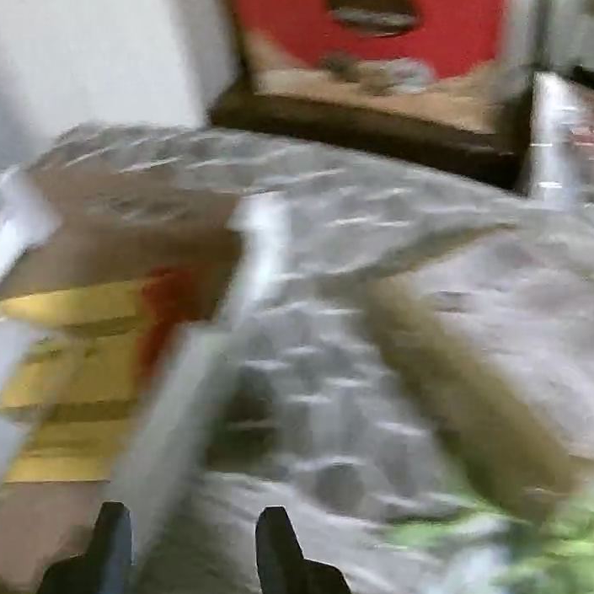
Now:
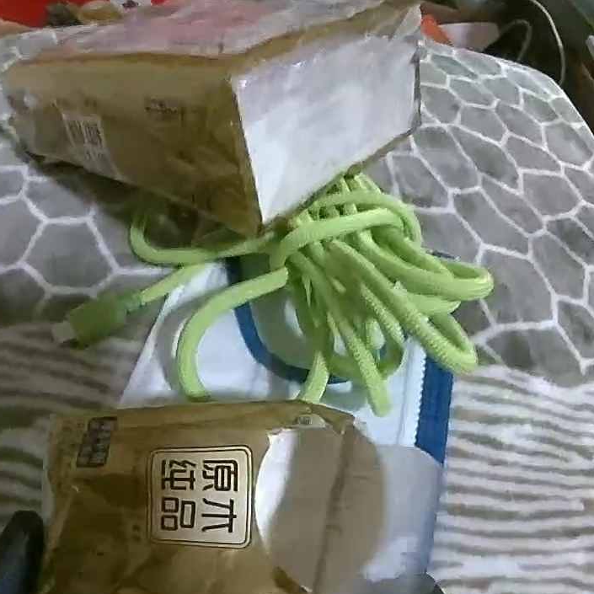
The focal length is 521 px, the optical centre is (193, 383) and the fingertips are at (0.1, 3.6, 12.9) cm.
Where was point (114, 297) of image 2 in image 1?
[428, 519]
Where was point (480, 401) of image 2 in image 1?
out of view
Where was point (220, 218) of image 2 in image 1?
[523, 505]
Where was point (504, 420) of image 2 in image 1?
out of view
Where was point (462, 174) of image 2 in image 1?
out of view
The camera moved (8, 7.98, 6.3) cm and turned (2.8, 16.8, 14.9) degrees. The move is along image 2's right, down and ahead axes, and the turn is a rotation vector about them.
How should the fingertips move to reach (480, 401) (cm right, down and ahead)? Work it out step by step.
In image 1: out of view, so can't triangulate
Depth ≈ 14.7 cm
Right of the camera ≈ 9.1 cm
Down from the camera ≈ 0.6 cm
Offset = (right, down, depth) − fingertips = (9.1, 0.6, 14.7) − (0.1, 3.6, 12.9) = (9.0, -3.0, 1.8) cm
Would closing now pinch that exact spot? no
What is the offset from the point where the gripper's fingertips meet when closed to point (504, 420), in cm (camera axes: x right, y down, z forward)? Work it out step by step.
In image 1: out of view, so can't triangulate
Depth ≈ 14.3 cm
Right of the camera ≈ 9.8 cm
Down from the camera ≈ 1.2 cm
Offset = (right, down, depth) − fingertips = (9.8, 1.2, 14.3) − (0.1, 3.6, 12.9) = (9.7, -2.4, 1.4) cm
Would closing now pinch that exact spot? no
